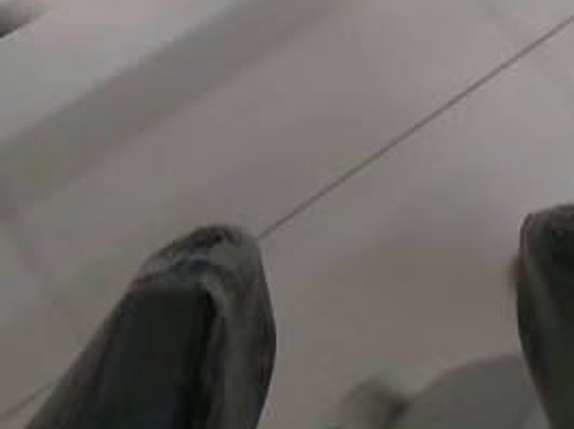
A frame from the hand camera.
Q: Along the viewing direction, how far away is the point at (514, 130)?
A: 0.872 meters.
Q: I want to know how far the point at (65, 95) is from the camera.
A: 0.907 meters.
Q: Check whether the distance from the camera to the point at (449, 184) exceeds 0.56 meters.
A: Yes.
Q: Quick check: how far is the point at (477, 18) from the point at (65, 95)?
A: 0.434 meters.
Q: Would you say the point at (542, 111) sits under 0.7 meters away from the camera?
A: No.
